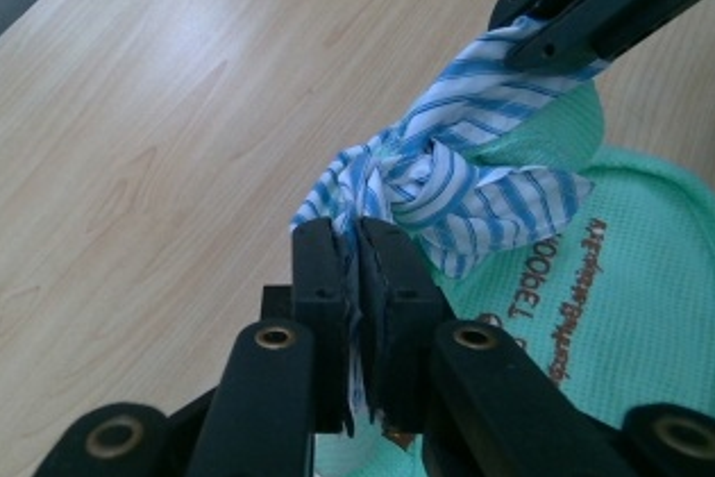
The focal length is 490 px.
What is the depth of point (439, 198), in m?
0.128
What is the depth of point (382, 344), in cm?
7.8
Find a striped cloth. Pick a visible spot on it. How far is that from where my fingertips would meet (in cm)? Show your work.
Where the fingertips would meet: at (337, 264), depth ≈ 11.4 cm
Striped cloth: at (450, 223), depth ≈ 13.6 cm
Forward = object depth − fingertip depth = 13.6 − 11.4 = 2.2 cm
Right of the fingertips ≈ 3.3 cm
Down from the fingertips ≈ -1.0 cm
Total distance = √(forward² + right² + down²) = √(2.2² + 3.3² + (-1.0)²) = 4.1 cm
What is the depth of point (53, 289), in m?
0.258
